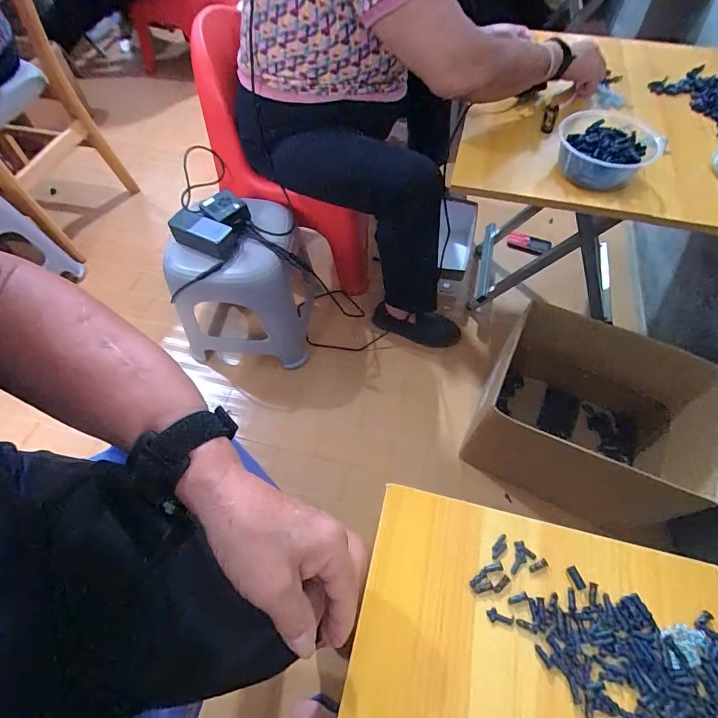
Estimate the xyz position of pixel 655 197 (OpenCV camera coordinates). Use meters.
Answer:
(0.442, -0.241, 0.605)

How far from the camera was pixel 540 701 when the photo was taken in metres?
0.31

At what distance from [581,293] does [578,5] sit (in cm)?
120.4

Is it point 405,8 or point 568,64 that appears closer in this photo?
point 405,8

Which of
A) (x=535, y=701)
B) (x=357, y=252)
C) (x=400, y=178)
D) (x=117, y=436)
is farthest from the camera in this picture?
(x=357, y=252)

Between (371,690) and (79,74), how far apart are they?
263.7 centimetres

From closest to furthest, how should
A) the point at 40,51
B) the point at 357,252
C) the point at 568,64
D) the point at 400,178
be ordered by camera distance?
the point at 568,64 < the point at 400,178 < the point at 357,252 < the point at 40,51

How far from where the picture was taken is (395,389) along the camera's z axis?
1.02 m

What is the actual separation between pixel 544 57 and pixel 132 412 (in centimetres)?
81.8

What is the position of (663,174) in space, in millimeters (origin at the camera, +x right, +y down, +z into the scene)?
(460, -279, 613)

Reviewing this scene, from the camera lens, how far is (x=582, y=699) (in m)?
0.31

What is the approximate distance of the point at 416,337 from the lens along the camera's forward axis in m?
1.08

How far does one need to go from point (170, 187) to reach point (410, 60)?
1117 mm

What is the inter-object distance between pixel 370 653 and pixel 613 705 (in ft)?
0.61

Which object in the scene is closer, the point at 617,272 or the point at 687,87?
the point at 687,87

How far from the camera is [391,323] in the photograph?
1091 mm

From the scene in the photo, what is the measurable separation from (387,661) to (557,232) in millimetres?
1459

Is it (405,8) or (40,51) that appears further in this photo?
(40,51)

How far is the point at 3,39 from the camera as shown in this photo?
1.09m

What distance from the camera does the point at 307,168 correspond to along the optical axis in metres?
1.01

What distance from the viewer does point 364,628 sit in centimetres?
33.5

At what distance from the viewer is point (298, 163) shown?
1009 mm

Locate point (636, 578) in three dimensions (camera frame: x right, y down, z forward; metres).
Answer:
(0.238, 0.188, 0.348)
